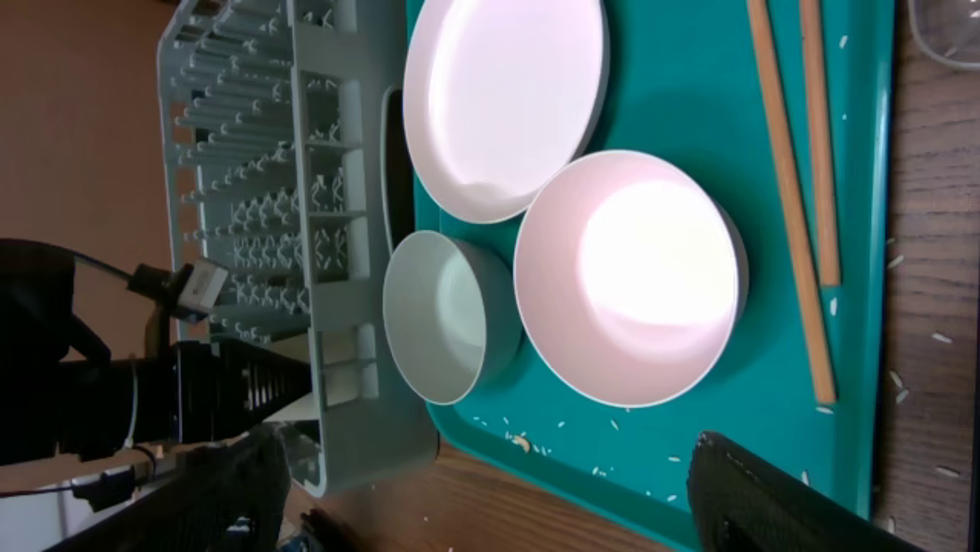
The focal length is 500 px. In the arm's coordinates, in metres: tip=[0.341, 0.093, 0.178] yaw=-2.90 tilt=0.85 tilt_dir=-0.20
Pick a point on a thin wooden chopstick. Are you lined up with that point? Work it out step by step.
Thin wooden chopstick: at (821, 370)
Where the gripper would land if lowered vertically: (780, 325)
Error right in the picture: about 0.018 m
Error up in the picture: about -0.016 m
Picture right, in the arm's axes = (cos(yaw), sin(yaw)) = (cos(-2.90), sin(-2.90)) = (-0.971, -0.239)
Picture up, in the arm's axes = (-sin(yaw), cos(yaw)) = (0.239, -0.971)
Move = error right * picture right + error up * picture up = 0.018 * (-0.971, -0.239) + (-0.016) * (0.239, -0.971) = (-0.021, 0.011) m
New position = tip + move = (0.341, 0.093) + (-0.021, 0.011) = (0.320, 0.104) m
Length of the move = sqrt((-0.021)^2 + 0.011^2) = 0.024 m
Lined up (within 0.02 m)? 0.024 >= 0.02, so no
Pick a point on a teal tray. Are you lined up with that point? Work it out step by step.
Teal tray: at (682, 112)
Where the gripper would land if lowered vertically: (780, 325)
Error right in the picture: about -0.051 m
Error up in the picture: about 0.100 m
Picture right, in the arm's axes = (cos(yaw), sin(yaw)) = (cos(-2.90), sin(-2.90)) = (-0.971, -0.239)
Picture up, in the arm's axes = (-sin(yaw), cos(yaw)) = (0.239, -0.971)
Move = error right * picture right + error up * picture up = -0.051 * (-0.971, -0.239) + 0.100 * (0.239, -0.971) = (0.073, -0.085) m
New position = tip + move = (0.341, 0.093) + (0.073, -0.085) = (0.414, 0.008) m
Length of the move = sqrt(0.073^2 + (-0.085)^2) = 0.112 m
Lined up (within 0.02 m)? 0.112 >= 0.02, so no
